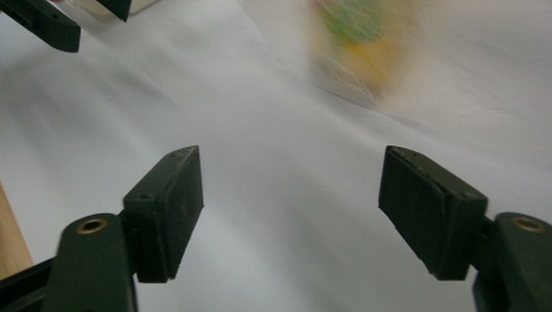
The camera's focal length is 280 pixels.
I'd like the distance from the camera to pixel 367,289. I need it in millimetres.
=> 141mm
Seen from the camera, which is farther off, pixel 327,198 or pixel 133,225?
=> Pixel 327,198
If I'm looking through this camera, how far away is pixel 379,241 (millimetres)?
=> 153mm
